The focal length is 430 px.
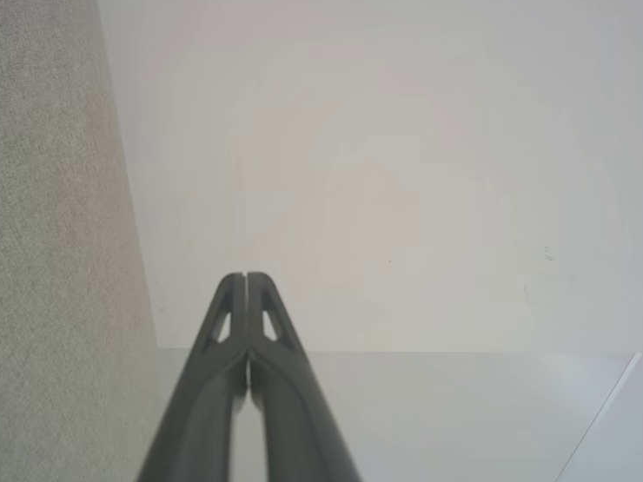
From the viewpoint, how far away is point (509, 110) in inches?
21.99

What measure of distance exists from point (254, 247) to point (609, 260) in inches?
20.39

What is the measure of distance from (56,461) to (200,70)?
0.46 meters

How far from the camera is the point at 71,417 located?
261 millimetres

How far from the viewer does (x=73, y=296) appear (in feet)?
0.87

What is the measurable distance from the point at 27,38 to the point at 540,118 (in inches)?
21.95

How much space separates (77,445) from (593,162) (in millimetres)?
656

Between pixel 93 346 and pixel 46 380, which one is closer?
pixel 46 380

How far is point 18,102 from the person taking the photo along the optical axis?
0.20 m

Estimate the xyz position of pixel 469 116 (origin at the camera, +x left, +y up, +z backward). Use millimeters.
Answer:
(-183, 156, -562)

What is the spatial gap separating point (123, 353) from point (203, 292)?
329 mm

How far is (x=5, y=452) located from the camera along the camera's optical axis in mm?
191

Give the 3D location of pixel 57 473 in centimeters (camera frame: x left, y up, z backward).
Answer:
(16.5, -14.9, -24.1)

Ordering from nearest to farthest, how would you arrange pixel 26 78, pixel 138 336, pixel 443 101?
pixel 26 78 < pixel 138 336 < pixel 443 101

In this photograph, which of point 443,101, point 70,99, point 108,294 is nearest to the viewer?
point 70,99

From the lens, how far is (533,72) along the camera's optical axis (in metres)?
0.53

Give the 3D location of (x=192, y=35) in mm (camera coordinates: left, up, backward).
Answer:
(158, 256, -504)

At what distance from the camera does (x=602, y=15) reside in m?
0.50

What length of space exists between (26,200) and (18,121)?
0.04 m

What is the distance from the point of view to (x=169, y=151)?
0.58 metres

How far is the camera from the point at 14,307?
19.9cm

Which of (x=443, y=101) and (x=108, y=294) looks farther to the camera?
(x=443, y=101)

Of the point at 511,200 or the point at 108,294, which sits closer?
the point at 108,294
